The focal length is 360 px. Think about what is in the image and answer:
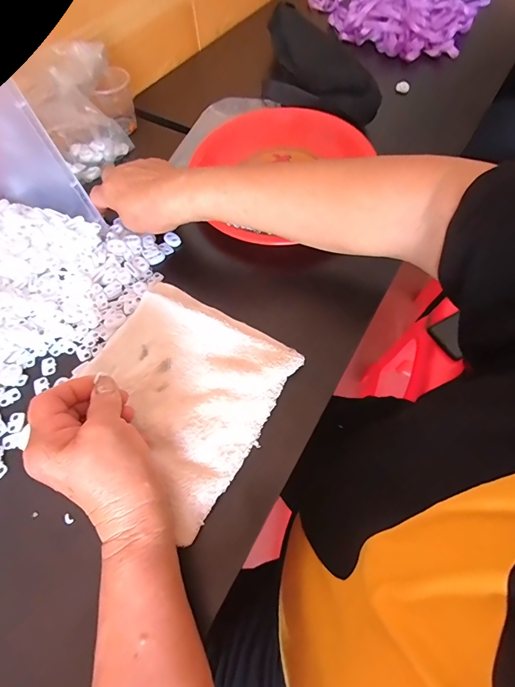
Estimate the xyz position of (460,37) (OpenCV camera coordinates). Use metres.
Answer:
(0.370, -0.558, 0.662)

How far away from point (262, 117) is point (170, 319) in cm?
30.9

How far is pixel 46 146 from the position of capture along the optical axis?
0.346m

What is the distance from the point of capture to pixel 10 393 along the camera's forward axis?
342 mm

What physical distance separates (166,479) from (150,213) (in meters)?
0.247

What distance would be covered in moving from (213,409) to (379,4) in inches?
30.36

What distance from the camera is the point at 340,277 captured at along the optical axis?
0.420m

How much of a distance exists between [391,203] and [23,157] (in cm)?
36.8

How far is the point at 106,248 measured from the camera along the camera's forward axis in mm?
413

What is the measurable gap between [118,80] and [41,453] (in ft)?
1.750

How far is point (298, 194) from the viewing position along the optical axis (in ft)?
1.021

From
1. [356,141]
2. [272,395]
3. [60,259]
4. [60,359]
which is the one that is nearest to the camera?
[272,395]

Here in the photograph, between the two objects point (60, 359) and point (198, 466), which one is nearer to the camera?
point (198, 466)

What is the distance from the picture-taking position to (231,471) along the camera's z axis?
0.291m

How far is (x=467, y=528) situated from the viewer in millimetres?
185

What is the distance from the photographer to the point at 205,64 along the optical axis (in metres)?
0.673

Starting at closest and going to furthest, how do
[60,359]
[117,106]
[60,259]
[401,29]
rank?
[60,359], [60,259], [117,106], [401,29]

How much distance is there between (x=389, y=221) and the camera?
29.7cm

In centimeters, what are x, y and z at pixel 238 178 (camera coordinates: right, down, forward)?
(-1.7, -14.7, 32.3)

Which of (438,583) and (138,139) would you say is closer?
(438,583)

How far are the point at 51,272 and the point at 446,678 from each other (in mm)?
445

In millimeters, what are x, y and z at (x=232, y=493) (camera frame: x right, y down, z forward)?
(-20, 122, 294)

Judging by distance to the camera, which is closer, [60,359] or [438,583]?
[438,583]
